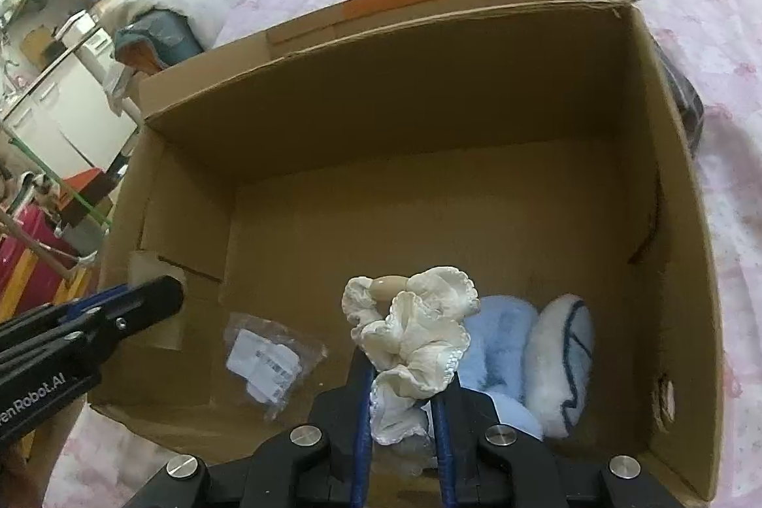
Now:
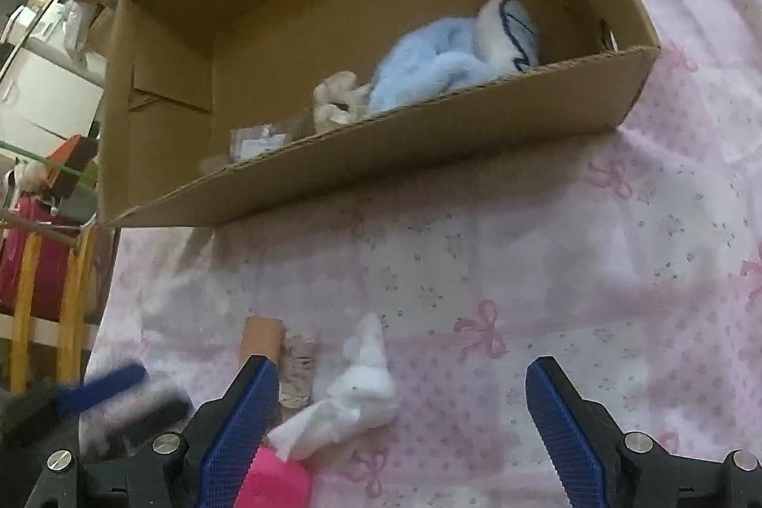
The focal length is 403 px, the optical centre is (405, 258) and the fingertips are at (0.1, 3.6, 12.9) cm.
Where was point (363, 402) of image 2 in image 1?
out of view
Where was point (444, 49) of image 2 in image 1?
[492, 349]
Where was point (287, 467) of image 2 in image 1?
out of view
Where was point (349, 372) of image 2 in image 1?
out of view
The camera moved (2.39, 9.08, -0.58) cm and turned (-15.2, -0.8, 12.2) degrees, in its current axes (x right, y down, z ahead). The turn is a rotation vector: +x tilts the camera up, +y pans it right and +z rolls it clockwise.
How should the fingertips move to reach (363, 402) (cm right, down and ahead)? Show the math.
Same point in image 1: out of view, so can't triangulate
Depth by eye ≈ 16.2 cm
Right of the camera ≈ -1.7 cm
Down from the camera ≈ 6.1 cm
From the fingertips = (right, down, depth) - fingertips = (-1.7, 6.1, 16.2) - (0.1, 3.6, 12.9) = (-1.8, 2.5, 3.3) cm
Would closing now pinch that exact spot? no
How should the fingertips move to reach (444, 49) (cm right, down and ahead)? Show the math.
Same point in image 1: (492, 349)
Lens distortion: too large to triangulate
Depth by eye ≈ 17.9 cm
Right of the camera ≈ 2.0 cm
Down from the camera ≈ -10.3 cm
From the fingertips = (right, down, depth) - fingertips = (2.0, -10.3, 17.9) - (0.1, 3.6, 12.9) = (1.9, -13.9, 5.0) cm
Would closing now pinch that exact spot? no
